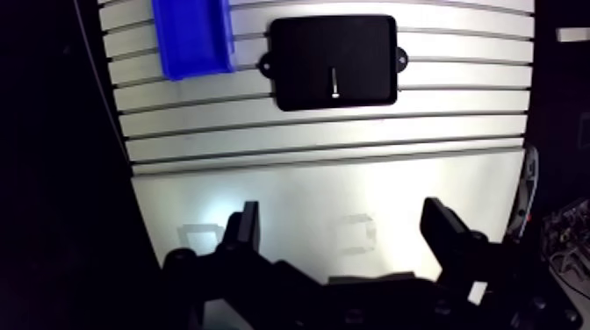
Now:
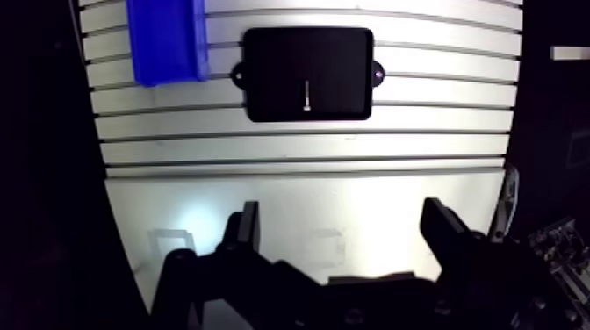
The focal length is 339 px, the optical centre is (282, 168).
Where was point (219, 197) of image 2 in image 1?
[249, 188]
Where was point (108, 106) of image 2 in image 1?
[133, 103]
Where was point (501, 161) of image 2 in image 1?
[521, 140]
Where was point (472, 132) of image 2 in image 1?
[492, 113]
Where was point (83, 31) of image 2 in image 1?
[104, 28]
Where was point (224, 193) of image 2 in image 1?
[254, 184]
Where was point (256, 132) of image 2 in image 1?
[286, 122]
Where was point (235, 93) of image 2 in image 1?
[263, 83]
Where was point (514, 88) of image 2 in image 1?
[530, 68]
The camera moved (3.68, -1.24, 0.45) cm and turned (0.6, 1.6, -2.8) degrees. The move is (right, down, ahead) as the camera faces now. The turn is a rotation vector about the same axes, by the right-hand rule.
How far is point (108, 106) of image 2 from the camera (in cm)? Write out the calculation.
Same point in image 1: (133, 103)
Lens distortion: too large to triangulate
Depth by eye ≈ 53.6 cm
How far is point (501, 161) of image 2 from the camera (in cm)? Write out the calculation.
Same point in image 1: (521, 140)
Lens distortion: too large to triangulate
Depth by eye ≈ 58.2 cm
